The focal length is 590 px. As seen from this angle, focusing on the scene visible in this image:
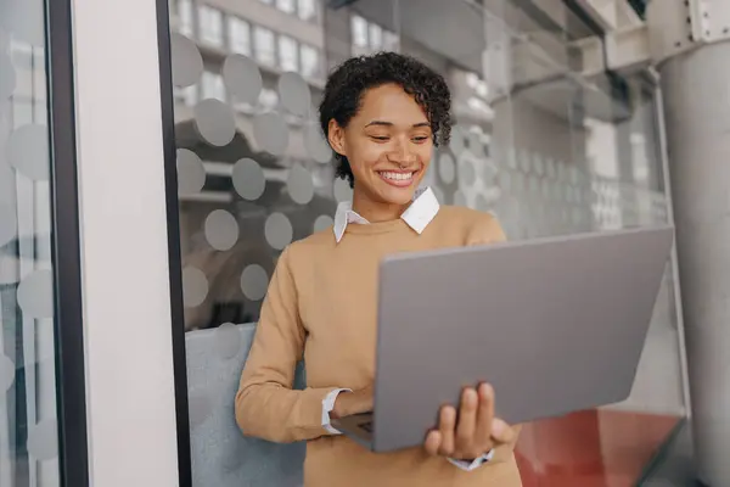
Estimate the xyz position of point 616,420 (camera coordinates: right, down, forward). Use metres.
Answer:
(1.28, 0.90, 3.01)

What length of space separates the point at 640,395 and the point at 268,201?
2836mm

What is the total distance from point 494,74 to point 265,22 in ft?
3.99

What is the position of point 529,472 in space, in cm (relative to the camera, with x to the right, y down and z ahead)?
(63, 87, 225)

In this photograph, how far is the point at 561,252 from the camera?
78cm

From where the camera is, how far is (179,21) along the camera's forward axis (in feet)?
3.85

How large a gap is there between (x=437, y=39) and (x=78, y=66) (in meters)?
1.31

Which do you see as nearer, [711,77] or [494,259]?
[494,259]

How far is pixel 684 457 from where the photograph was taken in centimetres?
297

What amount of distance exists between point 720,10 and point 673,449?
2.16 m

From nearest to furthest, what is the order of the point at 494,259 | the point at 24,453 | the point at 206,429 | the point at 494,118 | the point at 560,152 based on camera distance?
the point at 494,259
the point at 24,453
the point at 206,429
the point at 494,118
the point at 560,152

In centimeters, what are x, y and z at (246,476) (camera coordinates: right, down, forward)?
(-24, 48, 121)

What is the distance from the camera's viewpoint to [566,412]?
858 mm

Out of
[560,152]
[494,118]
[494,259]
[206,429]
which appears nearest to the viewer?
[494,259]

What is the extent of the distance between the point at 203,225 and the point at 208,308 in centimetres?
17

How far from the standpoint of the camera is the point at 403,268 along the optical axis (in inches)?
27.3

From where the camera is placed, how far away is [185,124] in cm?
117

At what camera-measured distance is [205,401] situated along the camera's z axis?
45.4 inches

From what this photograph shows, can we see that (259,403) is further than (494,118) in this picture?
No

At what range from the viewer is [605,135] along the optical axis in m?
3.27

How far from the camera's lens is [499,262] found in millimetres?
742

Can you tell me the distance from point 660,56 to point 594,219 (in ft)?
2.67
